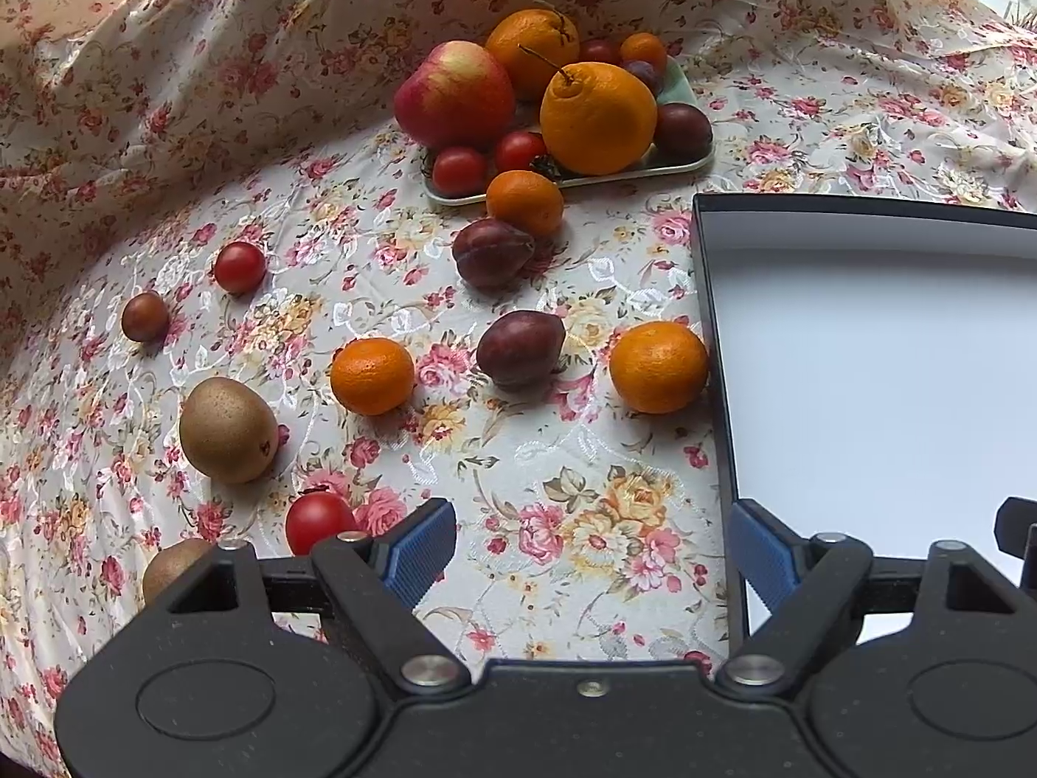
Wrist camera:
(1) Moving the mandarin toward the cherry tomato at 318,521: is that a move to the left or to the right in this view?
Solution: left
(2) The cherry tomato at 318,521 is the destination. Which way should the plum be pushed: left or right?
Solution: left
(3) in the frame, does the cherry tomato at 318,521 sit left or right of the small brown fruit at 145,315?
Solution: right
(4) Is a finger opening of 5 centimeters wide enough for the mandarin? Yes or no?
Solution: yes
(5) camera frame: the location of the kiwi at 229,428 relative to the apple at 453,94, as left/right, up/down, forward/back distances?
Solution: 8.9 centimeters to the left, 18.3 centimeters down, 6.0 centimeters back
(6) In this image, would the cherry tomato at 318,521 be right or left of the green tray at 683,158?
Solution: left
(7) in the photo, does the mandarin have to go down or up to get to the cherry tomato at 318,521?
Solution: down
